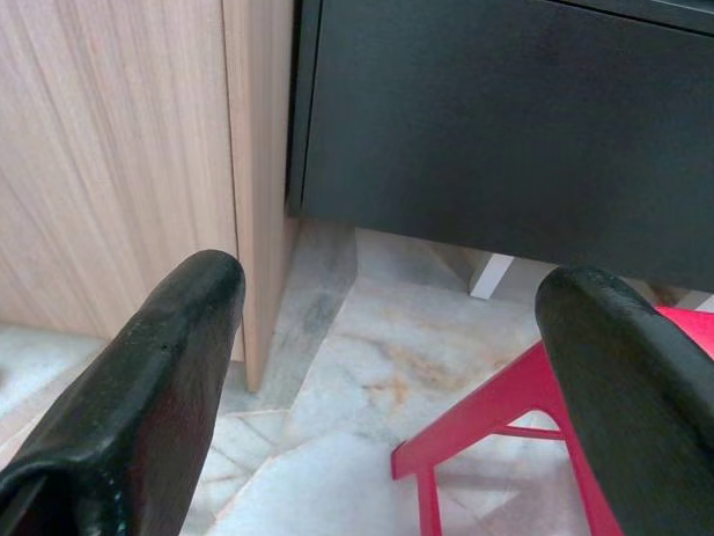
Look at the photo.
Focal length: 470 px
closest to lens, pixel (139,325) or pixel (573,49):
pixel (139,325)
straight-line distance pixel (163,322) to pixel (20,87):
37.1 cm
pixel (163,322) z distance from camera:
7.1 cm
